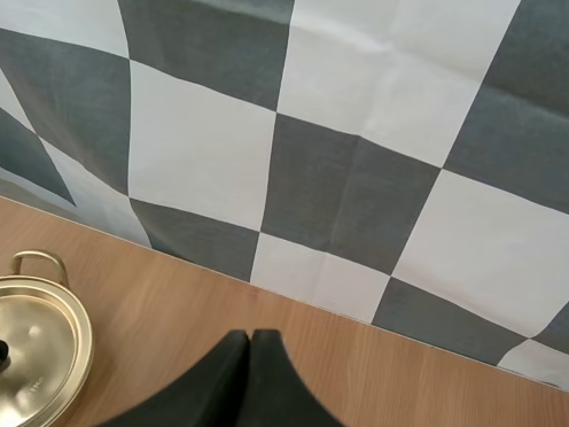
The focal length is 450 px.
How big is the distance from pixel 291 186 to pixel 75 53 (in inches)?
9.55

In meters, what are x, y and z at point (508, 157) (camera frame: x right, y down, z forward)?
(0.174, -0.043, 0.340)

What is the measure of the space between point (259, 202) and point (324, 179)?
8.4 cm

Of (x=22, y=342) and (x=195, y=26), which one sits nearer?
(x=195, y=26)

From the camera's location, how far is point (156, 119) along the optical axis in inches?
17.87

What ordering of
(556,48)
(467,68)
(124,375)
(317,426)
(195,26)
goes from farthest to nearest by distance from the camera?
(124,375), (195,26), (467,68), (556,48), (317,426)

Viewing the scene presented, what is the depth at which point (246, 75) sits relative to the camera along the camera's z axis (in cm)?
38.6

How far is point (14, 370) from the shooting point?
40.6 cm

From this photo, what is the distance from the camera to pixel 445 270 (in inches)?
17.26

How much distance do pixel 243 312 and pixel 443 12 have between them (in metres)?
0.371

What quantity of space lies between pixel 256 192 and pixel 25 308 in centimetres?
25.2

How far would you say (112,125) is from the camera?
478mm

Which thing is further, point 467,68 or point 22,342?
point 22,342

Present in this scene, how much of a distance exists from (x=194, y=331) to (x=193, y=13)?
32.5 centimetres

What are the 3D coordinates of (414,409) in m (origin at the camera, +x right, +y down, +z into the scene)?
(0.140, 0.211, 0.468)

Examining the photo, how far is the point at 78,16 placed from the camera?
0.407 m

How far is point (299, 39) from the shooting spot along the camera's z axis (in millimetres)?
346

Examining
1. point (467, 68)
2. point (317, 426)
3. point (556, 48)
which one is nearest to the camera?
point (317, 426)

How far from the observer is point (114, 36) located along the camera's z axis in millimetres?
409

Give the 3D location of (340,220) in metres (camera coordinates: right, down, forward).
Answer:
(0.057, 0.008, 0.455)

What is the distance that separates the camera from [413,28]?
308 millimetres

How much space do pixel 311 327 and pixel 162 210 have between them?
0.221 metres

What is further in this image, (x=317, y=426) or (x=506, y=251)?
(x=506, y=251)
